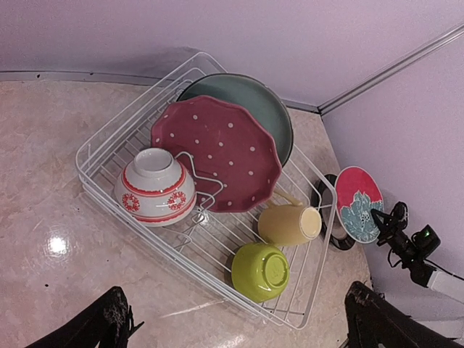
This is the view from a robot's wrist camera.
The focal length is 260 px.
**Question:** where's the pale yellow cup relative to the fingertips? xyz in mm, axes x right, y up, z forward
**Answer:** [101, -33, 321]

